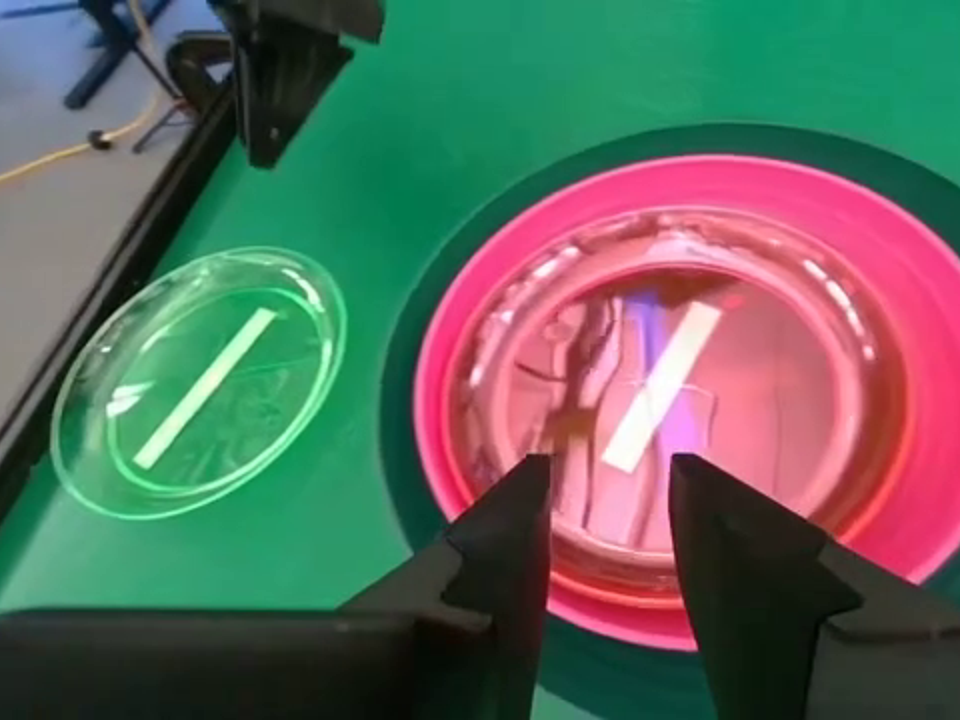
From the wrist cam's point of view, where is the pink dish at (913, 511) relative to the gripper's aim, horizontally and vertically? Reply in plain English. For a straight-on approach to the pink dish, shift the end effector 94 mm right and 46 mm down.
In the approach direction, what's the distance between the fingertips and the pink dish? Reply in plain English. Looking down the gripper's axis, the fingertips are behind the pink dish by 63 mm.
sideways + vertical offset from gripper axis to the pink plate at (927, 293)
Reply in plain English. Lining up the fingers on the pink plate means moving them 119 mm right and 4 mm up.
